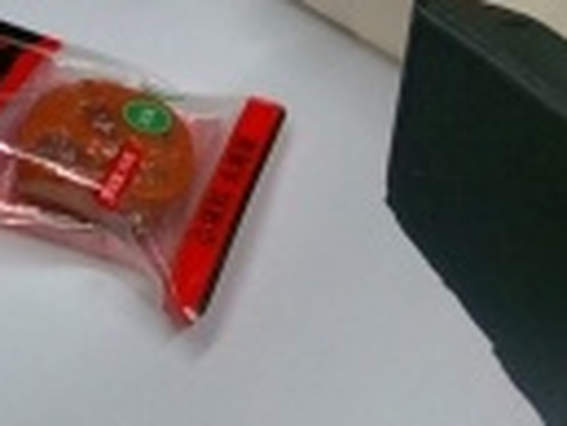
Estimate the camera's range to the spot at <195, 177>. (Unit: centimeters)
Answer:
31.9 cm
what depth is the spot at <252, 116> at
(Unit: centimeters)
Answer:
35.2 cm
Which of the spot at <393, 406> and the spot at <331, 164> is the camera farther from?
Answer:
the spot at <331, 164>
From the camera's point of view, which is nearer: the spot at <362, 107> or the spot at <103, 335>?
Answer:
the spot at <103, 335>
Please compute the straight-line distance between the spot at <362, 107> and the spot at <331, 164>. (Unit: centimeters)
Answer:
3.6 cm
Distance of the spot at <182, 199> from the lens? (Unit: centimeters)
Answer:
31.1 cm
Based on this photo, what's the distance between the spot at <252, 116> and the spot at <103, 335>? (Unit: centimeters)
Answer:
10.5 cm
